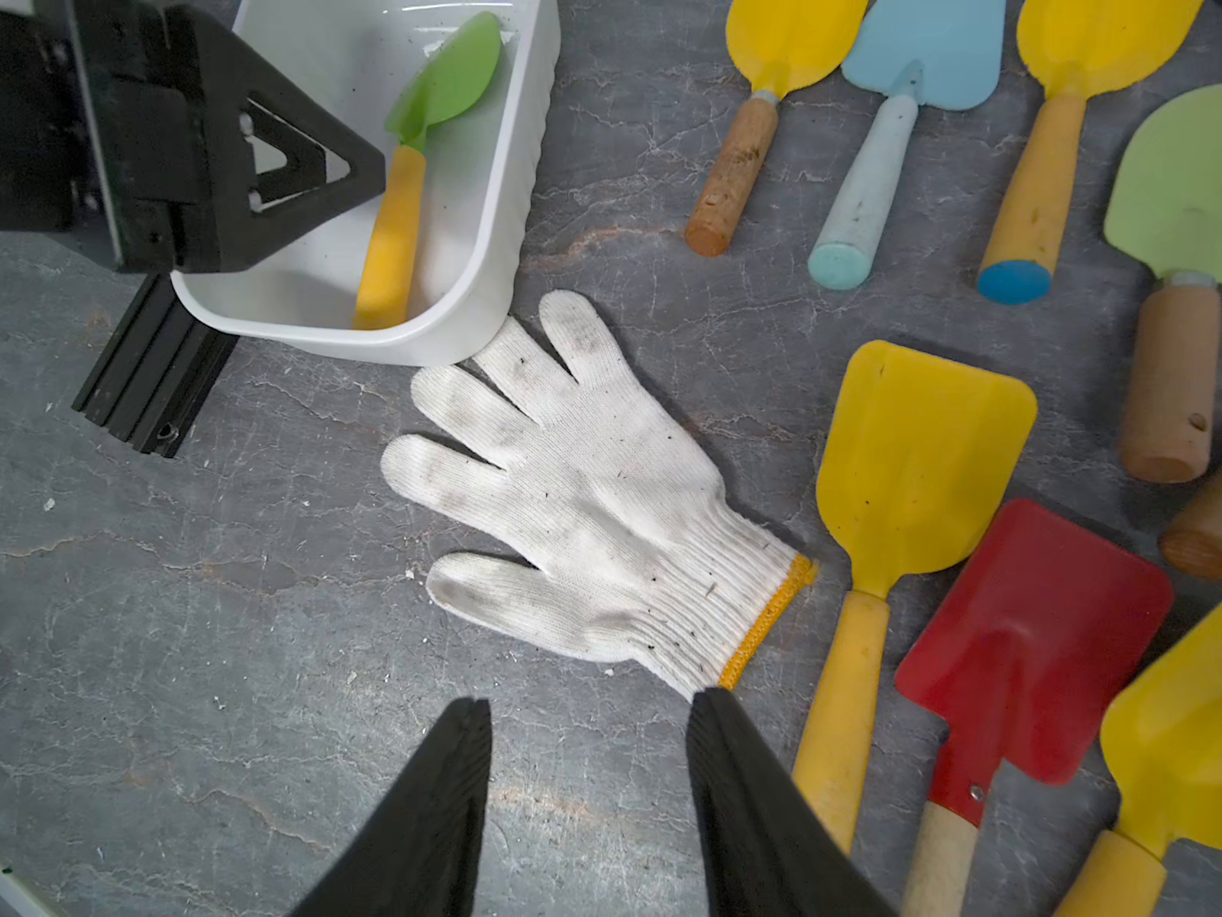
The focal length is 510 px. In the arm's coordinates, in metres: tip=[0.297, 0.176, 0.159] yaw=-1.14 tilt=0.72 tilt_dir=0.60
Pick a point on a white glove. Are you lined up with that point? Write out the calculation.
White glove: at (582, 491)
Where the gripper would land if lowered straight down: (638, 647)
Gap right in the image: about -0.026 m
Gap up in the image: about 0.066 m
Image right, in the arm's axes = (cos(yaw), sin(yaw)) = (cos(-1.14), sin(-1.14)) = (0.418, -0.909)
Image up, in the arm's axes = (-sin(yaw), cos(yaw)) = (0.909, 0.418)
Move = gap right * image right + gap up * image up = -0.026 * (0.418, -0.909) + 0.066 * (0.909, 0.418) = (0.049, 0.051) m
New position = tip + move = (0.297, 0.176) + (0.049, 0.051) = (0.346, 0.227) m
Length of the move = sqrt(0.049^2 + 0.051^2) = 0.071 m
Lined up (within 0.02 m)? 0.071 >= 0.02, so no
